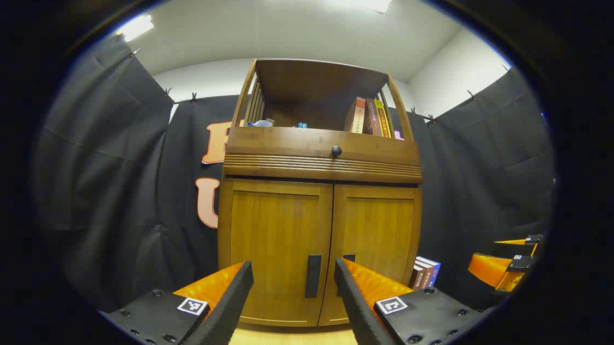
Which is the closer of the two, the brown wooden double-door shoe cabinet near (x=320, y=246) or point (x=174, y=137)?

The brown wooden double-door shoe cabinet near (x=320, y=246)

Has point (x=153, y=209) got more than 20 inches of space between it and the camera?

Yes

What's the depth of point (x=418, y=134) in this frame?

47.3 inches

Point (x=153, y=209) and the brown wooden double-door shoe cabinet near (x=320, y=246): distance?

36.9 inches

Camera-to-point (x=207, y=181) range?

35.9 inches

